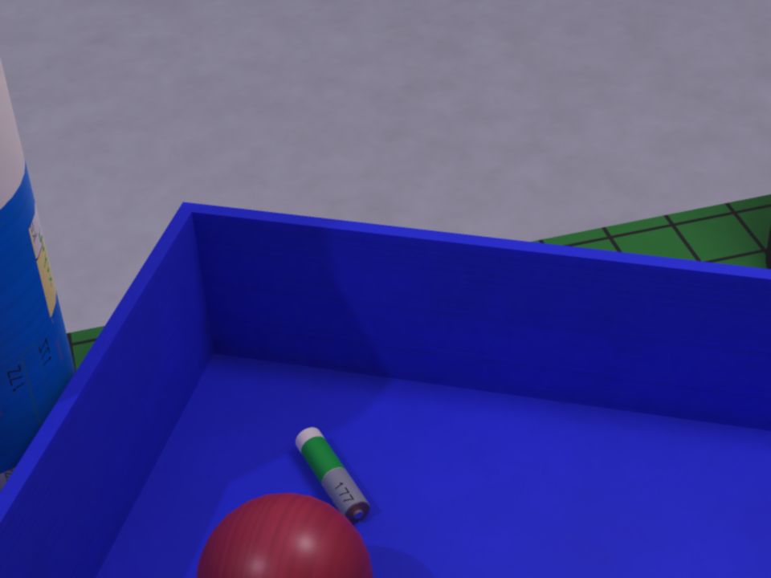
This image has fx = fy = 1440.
camera range to point (x=737, y=253) ... 63.9 cm
more distant of point (x=600, y=440) / point (x=330, y=100) ... point (x=330, y=100)
point (x=442, y=438) compared to point (x=747, y=69), nearer ... point (x=442, y=438)
the battery at pixel (x=332, y=475) depth from viewpoint ... 52.5 cm
